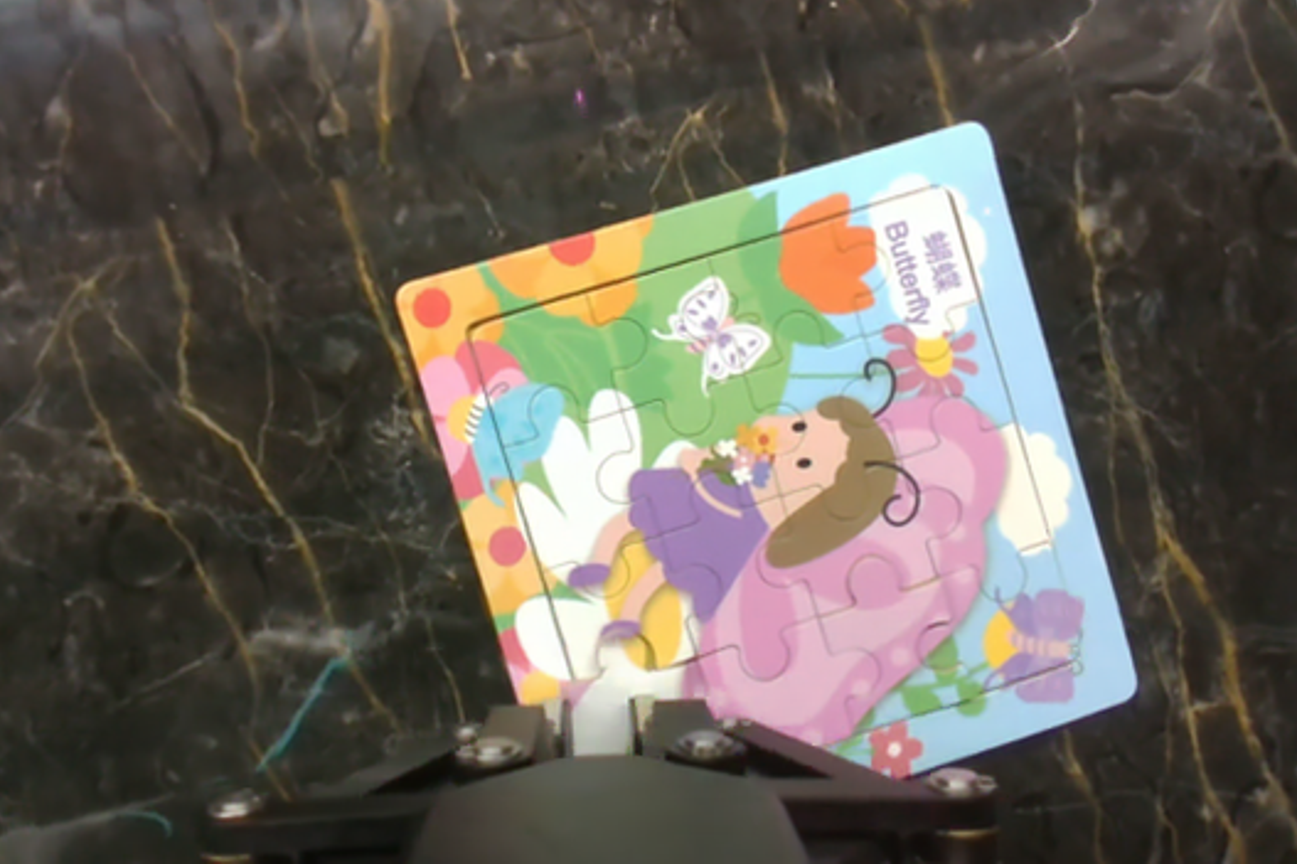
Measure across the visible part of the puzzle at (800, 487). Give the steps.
Physical size ≈ 14.8 cm
Edge pixels: (483, 578), (1062, 413)
Apparent size = sqrt((1062 - 483)^2 + (578 - 413)^2) = 602 px
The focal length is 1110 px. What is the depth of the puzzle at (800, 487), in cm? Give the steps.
Depth = focal length * physical size / apparent size = 1110 * 14.8 / 602 = 27.3 cm
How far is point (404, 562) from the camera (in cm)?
26.2
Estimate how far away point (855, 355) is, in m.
0.269
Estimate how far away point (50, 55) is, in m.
0.251
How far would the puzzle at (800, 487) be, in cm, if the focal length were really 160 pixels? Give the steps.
Depth = focal length * physical size / apparent size = 160 * 14.8 / 602 = 3.9 cm
